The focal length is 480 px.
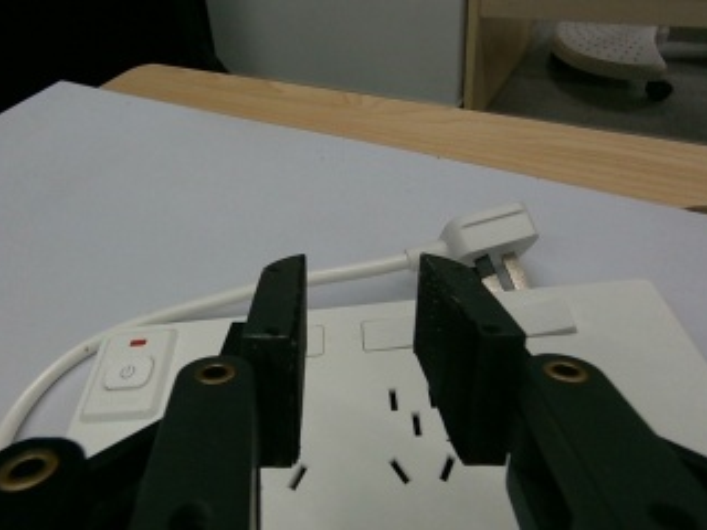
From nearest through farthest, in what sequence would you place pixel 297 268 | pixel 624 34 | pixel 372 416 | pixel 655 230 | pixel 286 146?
pixel 297 268, pixel 372 416, pixel 655 230, pixel 286 146, pixel 624 34

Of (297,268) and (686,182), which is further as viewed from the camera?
(686,182)

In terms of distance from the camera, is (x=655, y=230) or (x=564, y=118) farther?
(x=564, y=118)

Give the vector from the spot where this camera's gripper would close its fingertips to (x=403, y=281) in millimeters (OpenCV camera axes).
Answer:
(22, 1, 115)

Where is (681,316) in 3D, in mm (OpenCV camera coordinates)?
(130, 21, 199)

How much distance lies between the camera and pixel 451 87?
4.516 feet

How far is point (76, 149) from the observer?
14.16 inches

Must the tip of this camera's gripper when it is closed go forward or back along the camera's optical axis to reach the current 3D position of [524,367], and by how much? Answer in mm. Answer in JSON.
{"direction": "back", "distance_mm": 38}

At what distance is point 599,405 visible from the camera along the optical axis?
65 millimetres

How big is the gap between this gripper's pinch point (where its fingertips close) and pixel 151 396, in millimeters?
98

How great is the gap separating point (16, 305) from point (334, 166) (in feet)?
0.641

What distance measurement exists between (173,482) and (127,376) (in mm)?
140

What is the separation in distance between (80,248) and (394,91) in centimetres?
130.5

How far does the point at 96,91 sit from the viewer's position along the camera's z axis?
1.418 ft

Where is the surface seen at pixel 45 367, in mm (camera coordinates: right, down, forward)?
(-142, 47, 211)

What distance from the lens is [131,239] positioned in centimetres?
27.1

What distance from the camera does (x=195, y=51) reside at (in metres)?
1.233

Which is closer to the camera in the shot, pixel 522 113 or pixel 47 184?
pixel 47 184

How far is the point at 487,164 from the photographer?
0.320 metres

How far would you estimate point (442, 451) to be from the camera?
0.144 m

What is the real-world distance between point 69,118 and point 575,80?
1.610 m

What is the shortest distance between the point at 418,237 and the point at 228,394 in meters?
0.192

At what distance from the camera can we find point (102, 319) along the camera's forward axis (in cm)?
22.9

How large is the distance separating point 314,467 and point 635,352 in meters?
0.109

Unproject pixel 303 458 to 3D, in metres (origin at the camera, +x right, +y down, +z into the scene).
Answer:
(-0.015, 0.059, 0.146)

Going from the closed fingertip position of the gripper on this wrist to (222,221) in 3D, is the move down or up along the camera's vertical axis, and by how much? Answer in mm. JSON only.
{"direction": "up", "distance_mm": 31}

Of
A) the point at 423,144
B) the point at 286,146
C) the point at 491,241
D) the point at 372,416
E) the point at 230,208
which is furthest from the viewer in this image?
the point at 423,144
